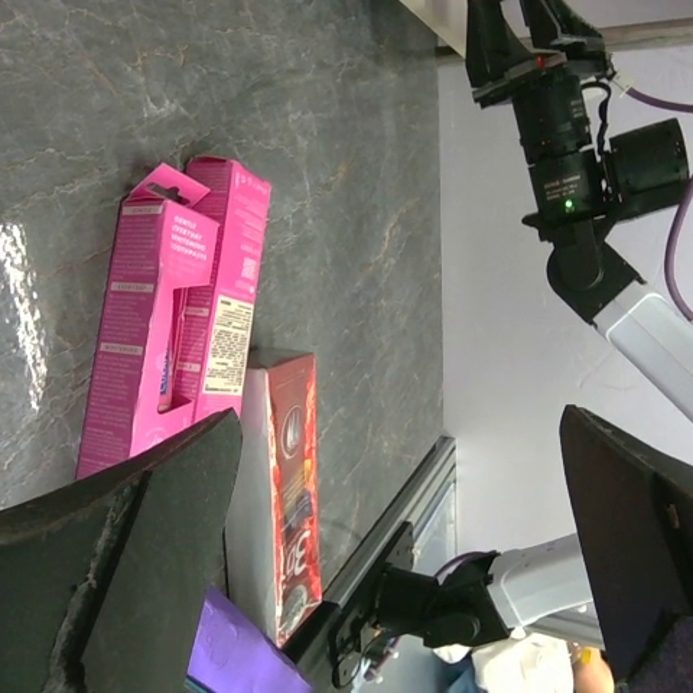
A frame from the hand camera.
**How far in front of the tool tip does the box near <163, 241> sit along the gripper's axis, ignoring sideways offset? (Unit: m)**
0.129 m

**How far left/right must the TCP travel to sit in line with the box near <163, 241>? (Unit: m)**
0.112 m to the left

